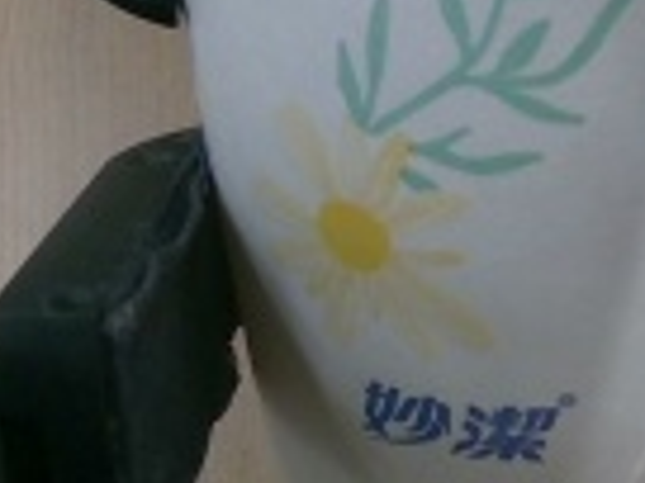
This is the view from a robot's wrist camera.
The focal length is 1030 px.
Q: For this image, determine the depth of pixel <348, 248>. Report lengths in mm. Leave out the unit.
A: 74
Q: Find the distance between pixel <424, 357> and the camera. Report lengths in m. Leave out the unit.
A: 0.077
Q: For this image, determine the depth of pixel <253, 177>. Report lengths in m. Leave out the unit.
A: 0.077
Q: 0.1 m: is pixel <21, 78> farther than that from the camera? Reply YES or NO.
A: YES
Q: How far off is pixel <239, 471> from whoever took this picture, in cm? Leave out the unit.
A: 17.0
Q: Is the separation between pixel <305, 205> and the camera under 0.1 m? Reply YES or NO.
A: YES
